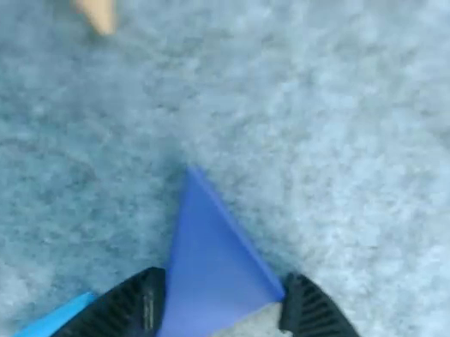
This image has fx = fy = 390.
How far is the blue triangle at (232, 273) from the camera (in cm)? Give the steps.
Physical size: about 3.3 cm
Opposite edges: (167, 264), (279, 280)
Size in pixels = sqrt((279 - 167)^2 + (280 - 264)^2) = 113 px
Depth = focal length * physical size / size in pixels = 390 * 3.3 / 113 = 11.4 cm
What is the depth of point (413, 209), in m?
0.108
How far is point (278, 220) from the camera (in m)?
0.110
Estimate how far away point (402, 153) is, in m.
0.101
